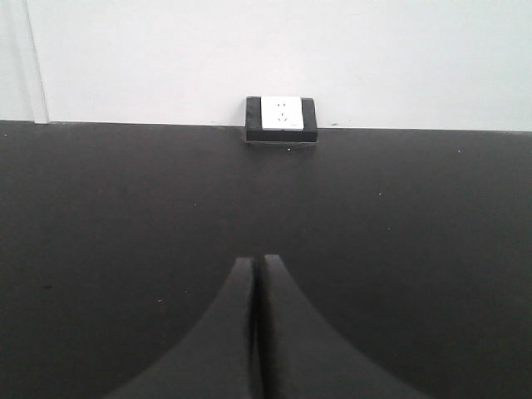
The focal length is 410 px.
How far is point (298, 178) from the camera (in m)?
0.693
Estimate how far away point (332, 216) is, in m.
0.590
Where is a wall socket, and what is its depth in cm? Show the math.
Location: (281, 111)
Edge pixels: (262, 113), (302, 113)
Span in pixels = 302 - 262 = 40 px
Actual span ~ 8.3 cm
Depth = focal length * actual span / span in pixels = 410 * 8.3 / 40 = 85.1 cm
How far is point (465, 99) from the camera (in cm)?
90.8
